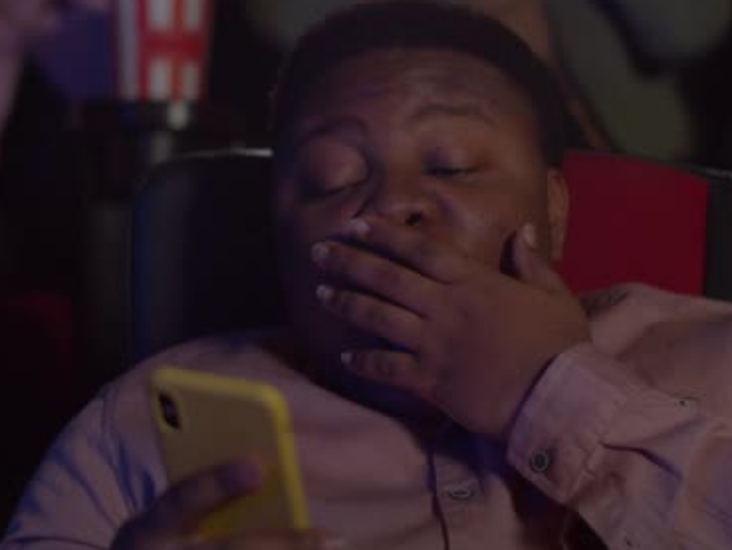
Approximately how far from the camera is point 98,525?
3.08 ft

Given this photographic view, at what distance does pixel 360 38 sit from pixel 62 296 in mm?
1249

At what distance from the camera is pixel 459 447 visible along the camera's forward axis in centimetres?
94

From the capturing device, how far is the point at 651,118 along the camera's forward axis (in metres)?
2.20

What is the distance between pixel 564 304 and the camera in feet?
2.86

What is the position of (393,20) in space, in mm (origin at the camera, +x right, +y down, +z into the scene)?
(24, -223, 1121)

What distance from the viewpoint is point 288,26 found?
6.99 ft

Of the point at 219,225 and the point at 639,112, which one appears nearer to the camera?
the point at 219,225

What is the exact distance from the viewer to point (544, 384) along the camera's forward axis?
0.82m

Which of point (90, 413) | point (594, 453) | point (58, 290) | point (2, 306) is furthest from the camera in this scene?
point (58, 290)

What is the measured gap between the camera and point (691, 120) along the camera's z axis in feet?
7.39

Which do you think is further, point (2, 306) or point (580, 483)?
point (2, 306)

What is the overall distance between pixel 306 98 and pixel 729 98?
1.44 meters

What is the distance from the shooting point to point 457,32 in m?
1.11

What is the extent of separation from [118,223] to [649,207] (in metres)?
0.99

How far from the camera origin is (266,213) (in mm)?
1239

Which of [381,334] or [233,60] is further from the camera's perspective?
[233,60]

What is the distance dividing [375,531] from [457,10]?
0.50m

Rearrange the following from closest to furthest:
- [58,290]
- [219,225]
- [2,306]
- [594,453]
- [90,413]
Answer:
1. [594,453]
2. [90,413]
3. [219,225]
4. [2,306]
5. [58,290]

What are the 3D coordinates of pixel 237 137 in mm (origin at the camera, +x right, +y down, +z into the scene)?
(-208, -221, 2061)

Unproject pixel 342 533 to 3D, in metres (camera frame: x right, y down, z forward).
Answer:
(-0.02, 0.18, 0.91)

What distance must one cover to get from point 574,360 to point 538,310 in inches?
1.7

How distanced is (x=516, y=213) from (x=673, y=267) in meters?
0.29
